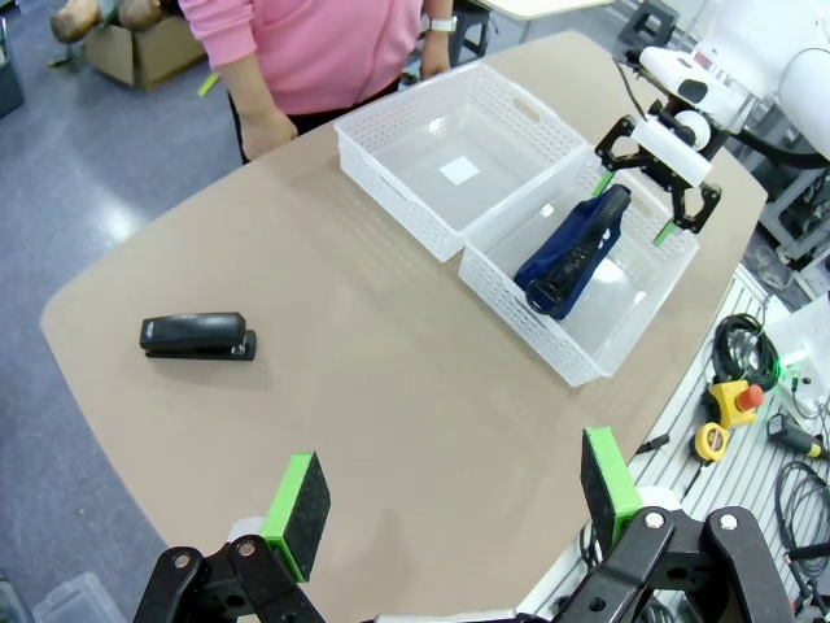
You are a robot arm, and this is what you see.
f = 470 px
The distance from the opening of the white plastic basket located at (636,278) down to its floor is 71 millimeters.
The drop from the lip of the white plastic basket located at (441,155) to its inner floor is 72 millimeters.
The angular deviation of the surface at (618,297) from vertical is 89°.
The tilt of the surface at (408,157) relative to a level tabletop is 1°.
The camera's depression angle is 61°.
